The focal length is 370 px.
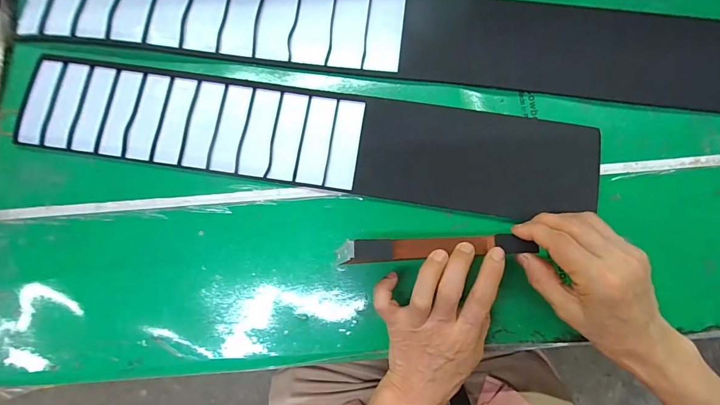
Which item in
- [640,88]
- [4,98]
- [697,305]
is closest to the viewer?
[697,305]

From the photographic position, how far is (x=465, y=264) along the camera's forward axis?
0.898 ft

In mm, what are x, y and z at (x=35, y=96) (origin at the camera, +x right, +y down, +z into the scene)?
(-330, -108, 385)

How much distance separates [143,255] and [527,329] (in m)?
0.35

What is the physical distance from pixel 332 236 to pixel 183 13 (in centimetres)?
28.2

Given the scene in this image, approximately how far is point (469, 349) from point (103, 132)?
397 mm

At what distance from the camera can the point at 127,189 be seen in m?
0.36

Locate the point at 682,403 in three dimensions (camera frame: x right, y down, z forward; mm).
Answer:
(214, 133, 239)

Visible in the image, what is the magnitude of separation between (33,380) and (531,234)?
445 millimetres

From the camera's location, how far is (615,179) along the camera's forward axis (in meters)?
0.34

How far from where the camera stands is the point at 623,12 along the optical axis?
358 millimetres

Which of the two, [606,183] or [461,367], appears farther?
[606,183]

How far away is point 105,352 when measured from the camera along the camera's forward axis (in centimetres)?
34.0

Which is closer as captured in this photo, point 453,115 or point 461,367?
point 461,367

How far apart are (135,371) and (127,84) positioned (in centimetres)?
27.5

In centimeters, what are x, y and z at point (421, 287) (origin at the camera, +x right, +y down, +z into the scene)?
(4.6, 6.2, 27.1)

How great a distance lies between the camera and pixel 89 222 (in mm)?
359

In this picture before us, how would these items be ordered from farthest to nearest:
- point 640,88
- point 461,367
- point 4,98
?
point 4,98 → point 640,88 → point 461,367

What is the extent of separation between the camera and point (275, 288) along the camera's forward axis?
340 millimetres

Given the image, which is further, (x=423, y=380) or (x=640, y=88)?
(x=640, y=88)

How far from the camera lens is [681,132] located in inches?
13.54

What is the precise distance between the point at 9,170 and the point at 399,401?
1.413ft

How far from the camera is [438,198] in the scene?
35.1cm
